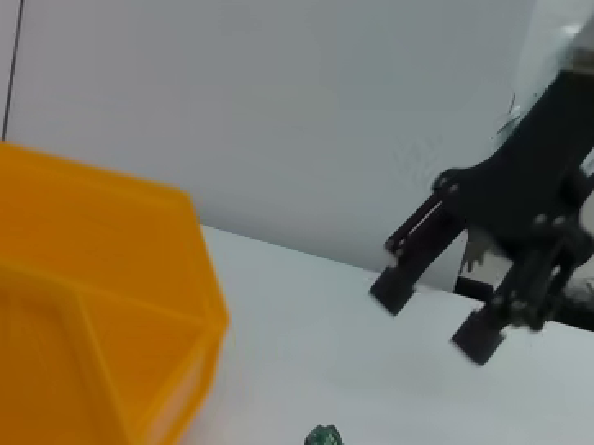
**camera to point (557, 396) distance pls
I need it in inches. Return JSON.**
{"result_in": 26}

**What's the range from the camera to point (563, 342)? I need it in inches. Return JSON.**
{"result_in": 30}

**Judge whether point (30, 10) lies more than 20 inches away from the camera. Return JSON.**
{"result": true}

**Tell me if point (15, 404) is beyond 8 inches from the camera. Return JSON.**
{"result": true}

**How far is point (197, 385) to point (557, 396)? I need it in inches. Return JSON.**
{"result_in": 11}

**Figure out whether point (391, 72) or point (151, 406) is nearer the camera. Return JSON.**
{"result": "point (151, 406)"}

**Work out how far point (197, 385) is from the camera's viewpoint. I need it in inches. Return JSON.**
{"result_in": 19}

